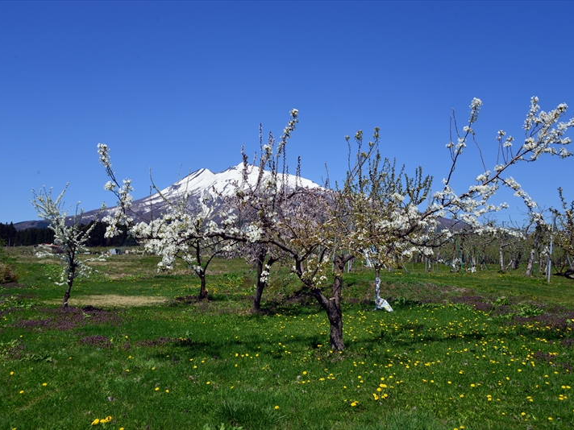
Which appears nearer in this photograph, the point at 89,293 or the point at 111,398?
the point at 111,398

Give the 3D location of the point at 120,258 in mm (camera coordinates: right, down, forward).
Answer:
(-30800, 8160, 74937)

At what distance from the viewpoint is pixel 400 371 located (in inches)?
420

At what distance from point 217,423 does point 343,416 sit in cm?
246

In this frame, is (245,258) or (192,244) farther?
(245,258)

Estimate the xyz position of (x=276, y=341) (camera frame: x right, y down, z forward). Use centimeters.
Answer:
(-40, 465, 1475)

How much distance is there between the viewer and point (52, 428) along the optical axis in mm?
7556

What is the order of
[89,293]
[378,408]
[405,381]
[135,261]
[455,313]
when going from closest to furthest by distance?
[378,408] → [405,381] → [455,313] → [89,293] → [135,261]

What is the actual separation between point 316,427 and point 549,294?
3100 cm

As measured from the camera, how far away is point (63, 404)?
28.5 ft

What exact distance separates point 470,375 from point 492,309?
511 inches

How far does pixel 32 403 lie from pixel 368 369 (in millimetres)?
8015

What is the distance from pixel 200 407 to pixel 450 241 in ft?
31.5

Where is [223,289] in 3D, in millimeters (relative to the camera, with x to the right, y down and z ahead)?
(-5794, 6845, 36976)

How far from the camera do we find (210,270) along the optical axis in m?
57.6

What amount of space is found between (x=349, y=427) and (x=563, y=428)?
394cm

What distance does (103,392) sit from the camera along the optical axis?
9363 millimetres

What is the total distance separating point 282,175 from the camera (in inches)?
666

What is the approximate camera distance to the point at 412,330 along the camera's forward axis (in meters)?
16.5

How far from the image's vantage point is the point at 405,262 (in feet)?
50.1

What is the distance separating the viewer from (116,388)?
9556 mm

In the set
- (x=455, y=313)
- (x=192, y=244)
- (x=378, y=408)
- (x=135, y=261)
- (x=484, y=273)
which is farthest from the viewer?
(x=135, y=261)

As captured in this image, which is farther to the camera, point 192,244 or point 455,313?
point 455,313
